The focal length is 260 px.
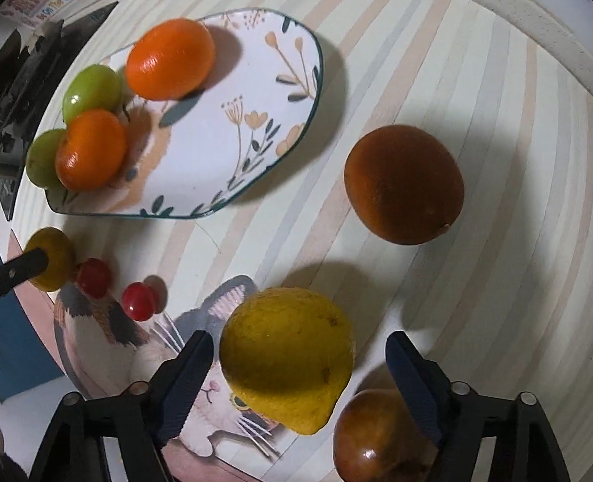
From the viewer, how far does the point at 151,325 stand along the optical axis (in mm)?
166

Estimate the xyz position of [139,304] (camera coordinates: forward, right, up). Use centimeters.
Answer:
(14.8, -10.4, -4.0)

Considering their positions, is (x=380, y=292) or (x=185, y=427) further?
(x=185, y=427)

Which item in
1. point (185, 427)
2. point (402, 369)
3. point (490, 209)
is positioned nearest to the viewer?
point (402, 369)

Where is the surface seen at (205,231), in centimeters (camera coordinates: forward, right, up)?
(16.0, -5.7, 0.7)

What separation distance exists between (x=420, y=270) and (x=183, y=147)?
166mm

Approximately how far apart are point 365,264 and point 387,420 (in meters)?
0.083

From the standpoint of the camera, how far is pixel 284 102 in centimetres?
13.9

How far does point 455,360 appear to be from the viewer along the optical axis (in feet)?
0.422

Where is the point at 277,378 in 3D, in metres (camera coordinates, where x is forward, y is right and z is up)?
(0.088, -0.007, -0.051)

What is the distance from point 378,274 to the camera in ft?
0.460

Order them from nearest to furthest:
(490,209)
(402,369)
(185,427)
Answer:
(402,369)
(490,209)
(185,427)

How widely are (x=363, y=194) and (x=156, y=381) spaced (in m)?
0.104

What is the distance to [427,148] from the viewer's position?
0.307ft

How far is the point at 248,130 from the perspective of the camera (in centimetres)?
14.8

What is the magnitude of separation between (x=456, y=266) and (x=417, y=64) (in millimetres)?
138

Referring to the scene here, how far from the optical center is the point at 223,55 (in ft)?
0.503

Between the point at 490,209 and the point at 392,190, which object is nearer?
the point at 392,190

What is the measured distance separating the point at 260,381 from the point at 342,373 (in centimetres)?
3.3

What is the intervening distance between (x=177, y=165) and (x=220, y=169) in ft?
0.115

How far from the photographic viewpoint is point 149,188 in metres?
0.154

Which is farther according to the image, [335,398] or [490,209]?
[490,209]

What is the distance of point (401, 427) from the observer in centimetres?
8.7
